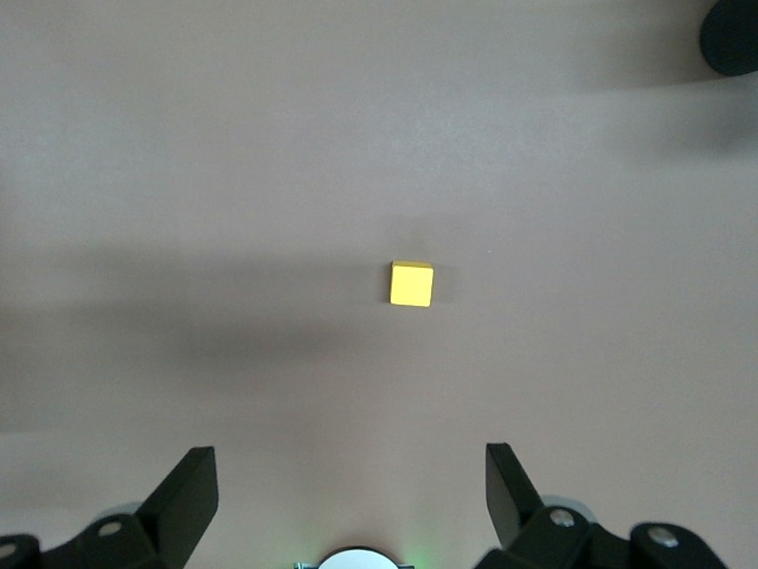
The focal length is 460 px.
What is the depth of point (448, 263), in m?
0.614
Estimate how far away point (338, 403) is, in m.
0.656
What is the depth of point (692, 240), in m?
0.605
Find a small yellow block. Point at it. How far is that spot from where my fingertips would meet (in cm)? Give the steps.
Where the fingertips would meet: at (351, 453), depth ≈ 16.4 cm
Small yellow block: at (411, 277), depth ≈ 56.9 cm
Forward = object depth - fingertip depth = 56.9 - 16.4 = 40.5 cm
Right of the fingertips ≈ 4.7 cm
Down from the fingertips ≈ -7.0 cm
Distance = sqrt(forward^2 + right^2 + down^2) = sqrt(40.5^2 + 4.7^2 + (-7.0)^2) = 41.4 cm
